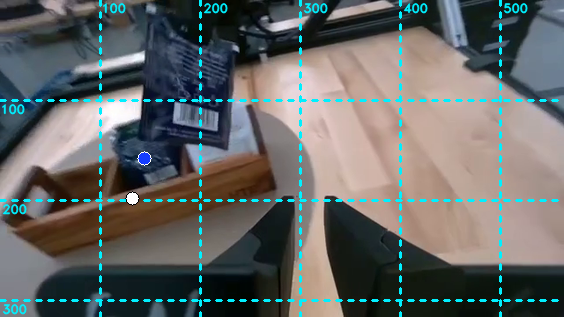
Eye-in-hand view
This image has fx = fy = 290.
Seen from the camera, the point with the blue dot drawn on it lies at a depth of 12 inches.
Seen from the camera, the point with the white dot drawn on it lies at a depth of 10 inches.
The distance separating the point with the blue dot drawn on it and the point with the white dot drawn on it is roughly 2 inches.
